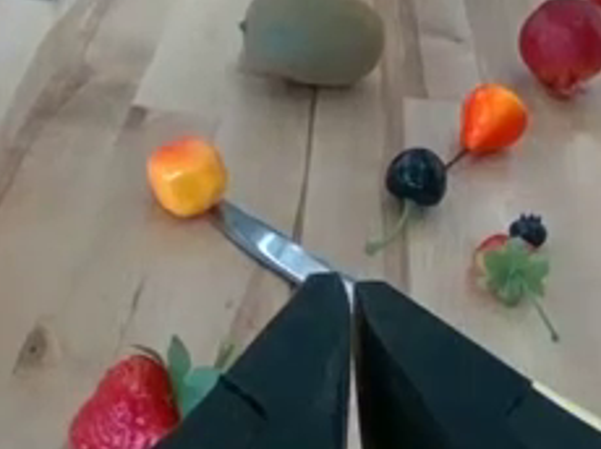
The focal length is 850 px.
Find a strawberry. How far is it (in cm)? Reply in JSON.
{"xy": [129, 413], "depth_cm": 23.8}
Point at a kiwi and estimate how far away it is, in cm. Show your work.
Position in the image: (309, 24)
Endpoints: (244, 33), (382, 33)
Size in the image = 382 − 244 = 138 px
Physical size ≈ 7.0 cm
Depth = focal length × physical size ÷ size in the image = 850 × 7.0 ÷ 138 = 43.1 cm
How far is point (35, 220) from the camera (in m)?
0.331
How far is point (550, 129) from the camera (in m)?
0.427
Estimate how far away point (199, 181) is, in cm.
33.2
